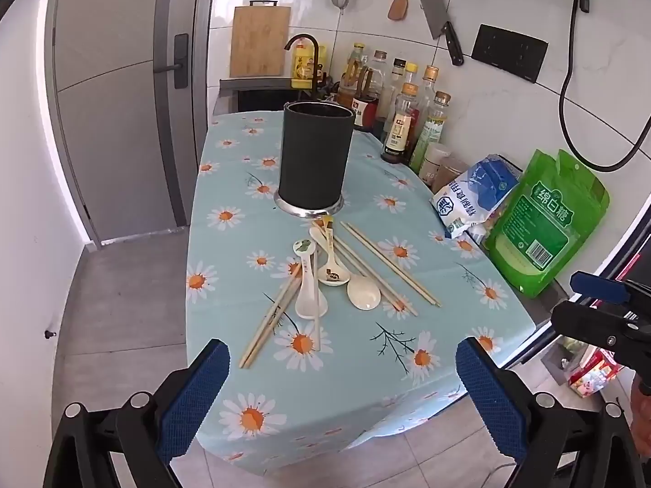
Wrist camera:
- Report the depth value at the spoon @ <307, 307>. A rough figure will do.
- Roughly 33 centimetres.
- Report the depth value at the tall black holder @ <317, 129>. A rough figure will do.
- Roughly 35 centimetres.
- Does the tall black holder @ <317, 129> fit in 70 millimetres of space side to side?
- No.
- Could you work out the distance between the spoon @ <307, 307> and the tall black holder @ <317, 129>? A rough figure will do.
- Roughly 23 centimetres.
